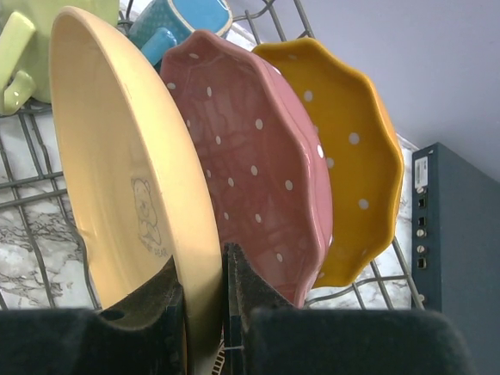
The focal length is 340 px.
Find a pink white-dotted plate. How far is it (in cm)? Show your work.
Pixel: (254, 135)
Edge pixels: (213, 33), (306, 292)
Apparent span = √((306 - 213)² + (292 - 33)²) = 275 px
True span ≈ 15.3 cm
Depth = focal length × true span / apparent span = 340 × 15.3 / 275 = 18.9 cm
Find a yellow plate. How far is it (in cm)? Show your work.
Pixel: (338, 95)
Edge pixels: (310, 38), (369, 261)
Apparent span = √((369 - 310)² + (261 - 38)²) = 231 px
True span ≈ 15.0 cm
Depth = focal length × true span / apparent span = 340 × 15.0 / 231 = 22.1 cm
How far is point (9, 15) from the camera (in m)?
0.21
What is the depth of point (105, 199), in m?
0.23
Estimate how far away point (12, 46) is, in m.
0.21
